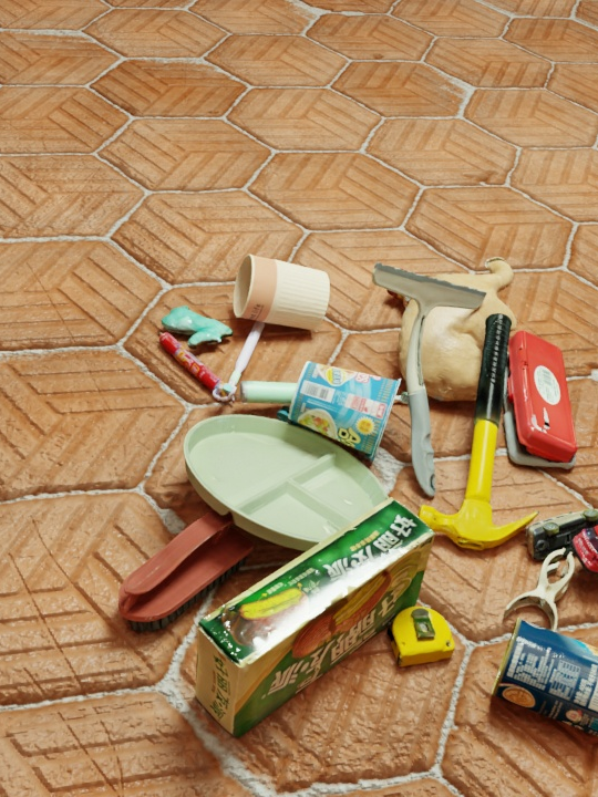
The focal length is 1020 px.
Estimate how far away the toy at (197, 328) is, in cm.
129.1
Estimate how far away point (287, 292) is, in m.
1.286
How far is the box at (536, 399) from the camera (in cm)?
125.3
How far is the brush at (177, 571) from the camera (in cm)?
97.7
